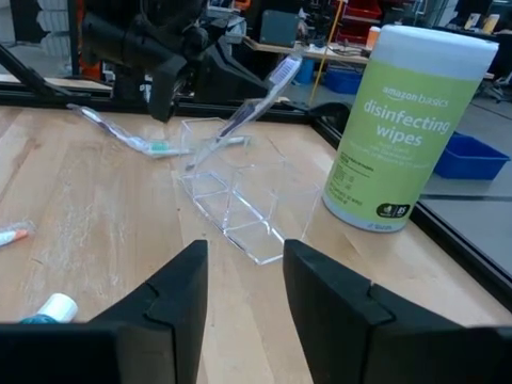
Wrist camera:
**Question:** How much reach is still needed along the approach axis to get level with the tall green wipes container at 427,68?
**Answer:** 23.4 cm.

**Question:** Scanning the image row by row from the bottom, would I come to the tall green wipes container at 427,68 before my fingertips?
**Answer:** No.

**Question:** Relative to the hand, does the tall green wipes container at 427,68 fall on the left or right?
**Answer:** Right.

